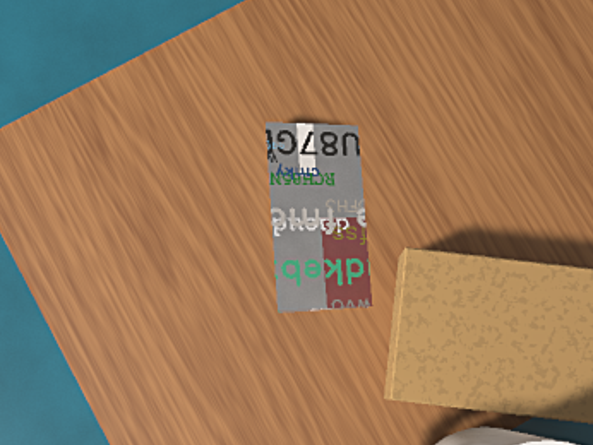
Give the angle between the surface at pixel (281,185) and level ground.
Around 18°
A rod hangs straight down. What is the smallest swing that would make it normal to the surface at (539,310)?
Around 0°
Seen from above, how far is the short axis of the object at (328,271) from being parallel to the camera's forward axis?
Around 86°
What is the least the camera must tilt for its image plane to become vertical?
Around 78°
